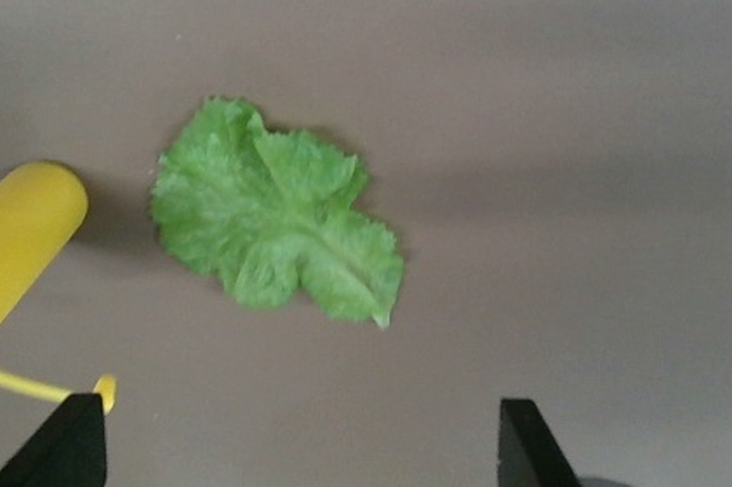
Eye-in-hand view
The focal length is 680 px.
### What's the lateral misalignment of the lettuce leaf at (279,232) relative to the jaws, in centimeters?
For the lettuce leaf at (279,232): 2.9 cm left.

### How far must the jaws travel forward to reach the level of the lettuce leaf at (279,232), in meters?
0.221 m or so.

